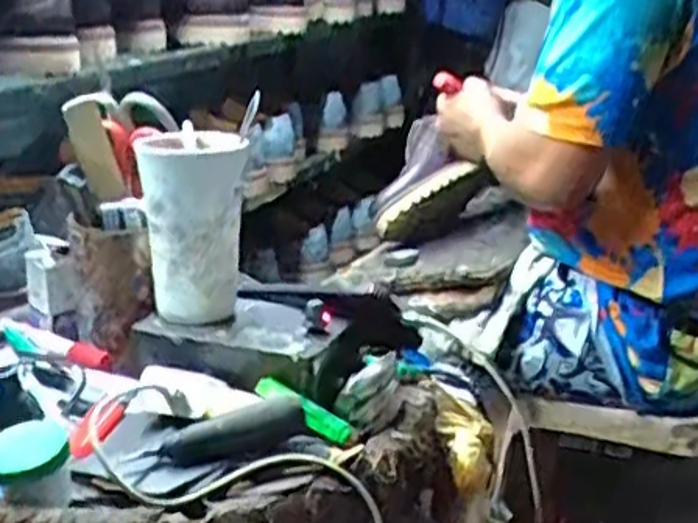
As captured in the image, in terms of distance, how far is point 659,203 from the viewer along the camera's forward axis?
924 mm

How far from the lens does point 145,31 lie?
1.22 metres

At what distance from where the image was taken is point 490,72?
203.7 centimetres

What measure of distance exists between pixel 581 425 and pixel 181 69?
707 millimetres

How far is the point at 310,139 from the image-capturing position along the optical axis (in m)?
1.55

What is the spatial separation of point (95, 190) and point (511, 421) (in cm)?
54.1

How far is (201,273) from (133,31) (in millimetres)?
693

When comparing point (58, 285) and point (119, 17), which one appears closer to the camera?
point (58, 285)

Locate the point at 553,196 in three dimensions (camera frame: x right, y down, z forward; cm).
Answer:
(22.7, -7.2, 98.9)

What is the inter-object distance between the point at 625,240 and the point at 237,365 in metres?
0.51

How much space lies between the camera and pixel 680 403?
96.3cm

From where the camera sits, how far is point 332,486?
1.780ft

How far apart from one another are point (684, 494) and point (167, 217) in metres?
0.94

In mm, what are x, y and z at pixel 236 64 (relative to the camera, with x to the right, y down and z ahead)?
(-159, -277, 1249)

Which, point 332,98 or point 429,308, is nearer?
point 429,308

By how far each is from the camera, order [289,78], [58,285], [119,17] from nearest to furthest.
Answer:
[58,285]
[119,17]
[289,78]

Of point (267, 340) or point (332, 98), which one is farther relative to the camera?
point (332, 98)

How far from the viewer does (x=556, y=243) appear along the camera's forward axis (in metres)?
1.05

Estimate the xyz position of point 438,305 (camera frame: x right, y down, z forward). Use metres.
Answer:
(0.103, 0.051, 1.028)

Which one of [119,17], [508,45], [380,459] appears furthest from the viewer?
[508,45]

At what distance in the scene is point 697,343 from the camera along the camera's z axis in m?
0.95

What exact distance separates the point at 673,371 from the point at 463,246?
287 millimetres

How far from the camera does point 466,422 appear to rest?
63.9cm
